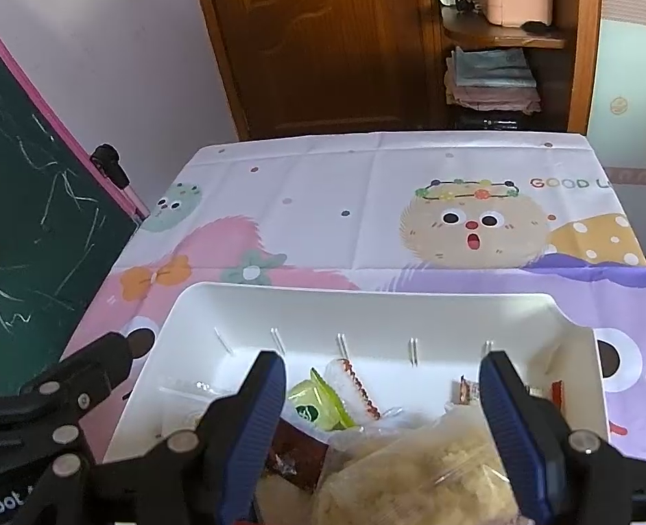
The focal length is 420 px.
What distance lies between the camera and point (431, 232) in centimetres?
45.0

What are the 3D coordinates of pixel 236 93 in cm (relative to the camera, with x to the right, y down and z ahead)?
(-38.9, -72.0, 168.8)

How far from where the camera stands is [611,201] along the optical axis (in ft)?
1.38

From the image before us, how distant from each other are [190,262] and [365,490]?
38.6 cm

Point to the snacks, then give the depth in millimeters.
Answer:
(312,471), 230 millimeters

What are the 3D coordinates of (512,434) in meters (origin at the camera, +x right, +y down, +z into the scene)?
(0.042, 0.040, 0.082)

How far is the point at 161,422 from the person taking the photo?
287 mm

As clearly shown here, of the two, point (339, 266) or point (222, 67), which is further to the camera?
point (222, 67)

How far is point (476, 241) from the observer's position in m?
0.42

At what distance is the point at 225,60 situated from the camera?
5.164ft

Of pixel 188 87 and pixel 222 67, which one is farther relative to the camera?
pixel 222 67

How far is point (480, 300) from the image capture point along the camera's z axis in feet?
0.89

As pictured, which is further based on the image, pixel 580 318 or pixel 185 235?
pixel 185 235

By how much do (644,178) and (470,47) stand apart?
0.76 meters

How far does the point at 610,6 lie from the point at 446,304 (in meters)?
0.86

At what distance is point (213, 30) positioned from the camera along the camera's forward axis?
147.6 cm

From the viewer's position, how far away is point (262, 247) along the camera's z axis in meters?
0.49

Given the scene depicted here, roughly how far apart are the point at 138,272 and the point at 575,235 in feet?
1.74
